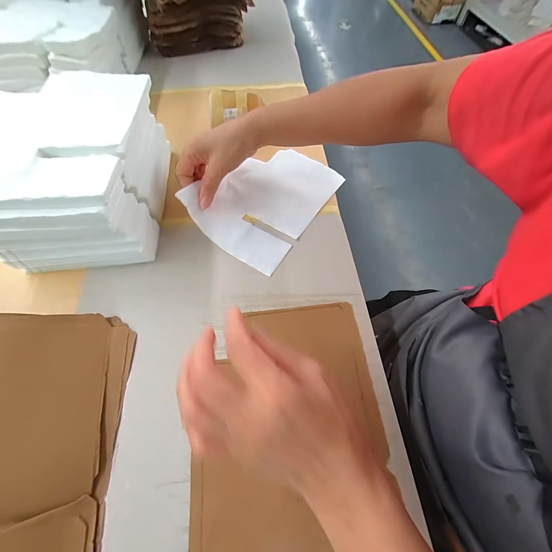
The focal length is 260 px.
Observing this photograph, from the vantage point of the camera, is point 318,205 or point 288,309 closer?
point 288,309

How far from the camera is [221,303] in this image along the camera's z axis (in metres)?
0.33

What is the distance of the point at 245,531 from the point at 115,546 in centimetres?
11.5

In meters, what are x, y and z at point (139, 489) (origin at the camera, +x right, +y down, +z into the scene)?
(-0.129, 0.202, 0.241)

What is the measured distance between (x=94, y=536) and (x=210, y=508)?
101 mm

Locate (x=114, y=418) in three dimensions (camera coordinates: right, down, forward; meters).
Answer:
(-0.169, 0.149, 0.268)

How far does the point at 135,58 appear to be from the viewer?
1.947 ft

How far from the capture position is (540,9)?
168.6cm

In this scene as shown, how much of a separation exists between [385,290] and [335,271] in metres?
0.98

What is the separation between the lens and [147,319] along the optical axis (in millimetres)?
317

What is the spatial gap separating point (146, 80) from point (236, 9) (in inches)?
15.38

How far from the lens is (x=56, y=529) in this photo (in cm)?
21.6

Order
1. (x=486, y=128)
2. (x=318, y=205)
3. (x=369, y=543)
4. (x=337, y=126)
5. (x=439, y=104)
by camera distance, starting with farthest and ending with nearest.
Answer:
1. (x=318, y=205)
2. (x=337, y=126)
3. (x=439, y=104)
4. (x=486, y=128)
5. (x=369, y=543)

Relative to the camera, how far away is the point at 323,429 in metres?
0.16

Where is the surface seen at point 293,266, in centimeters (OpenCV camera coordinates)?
(2.4, -1.4, 35.5)

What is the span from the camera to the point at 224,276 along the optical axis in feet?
1.15

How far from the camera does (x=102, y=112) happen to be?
0.37 m

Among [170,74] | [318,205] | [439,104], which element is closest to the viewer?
[439,104]

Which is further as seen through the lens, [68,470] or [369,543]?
[68,470]

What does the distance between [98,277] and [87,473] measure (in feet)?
0.73

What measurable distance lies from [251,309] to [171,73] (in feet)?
2.16

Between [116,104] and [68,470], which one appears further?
[116,104]

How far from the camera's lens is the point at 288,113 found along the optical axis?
12.64 inches
